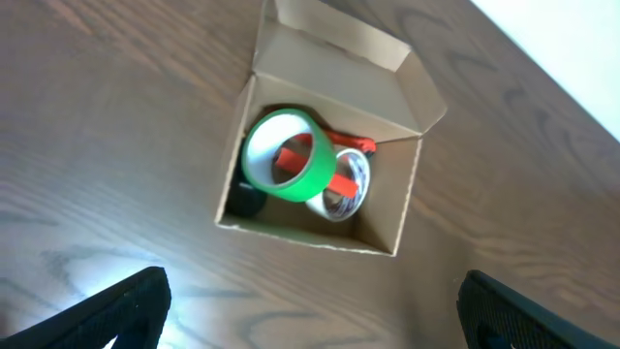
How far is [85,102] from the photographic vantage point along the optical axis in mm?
318

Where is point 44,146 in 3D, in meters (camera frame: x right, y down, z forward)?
(-0.263, -0.027, 0.304)

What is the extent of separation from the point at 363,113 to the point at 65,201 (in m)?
0.318

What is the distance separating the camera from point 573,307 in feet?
2.259

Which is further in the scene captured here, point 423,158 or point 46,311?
point 423,158

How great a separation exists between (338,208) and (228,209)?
0.132 m

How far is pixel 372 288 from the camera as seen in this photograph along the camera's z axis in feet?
1.519

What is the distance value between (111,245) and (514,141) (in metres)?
0.688

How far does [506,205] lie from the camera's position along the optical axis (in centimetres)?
59.9

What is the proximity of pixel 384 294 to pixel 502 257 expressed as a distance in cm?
27.9

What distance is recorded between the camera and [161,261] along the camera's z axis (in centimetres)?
34.5

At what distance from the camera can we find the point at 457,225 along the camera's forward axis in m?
0.542

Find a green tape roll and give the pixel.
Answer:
[312, 181]

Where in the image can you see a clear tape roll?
(361, 176)

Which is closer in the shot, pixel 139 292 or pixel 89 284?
pixel 139 292

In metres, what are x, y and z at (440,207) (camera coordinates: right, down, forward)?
(0.212, 0.055, 0.526)

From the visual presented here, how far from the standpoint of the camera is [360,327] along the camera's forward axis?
1.486 feet

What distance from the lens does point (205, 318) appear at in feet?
1.192

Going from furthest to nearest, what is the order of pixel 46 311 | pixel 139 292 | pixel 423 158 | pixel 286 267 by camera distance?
pixel 423 158 > pixel 286 267 > pixel 46 311 > pixel 139 292
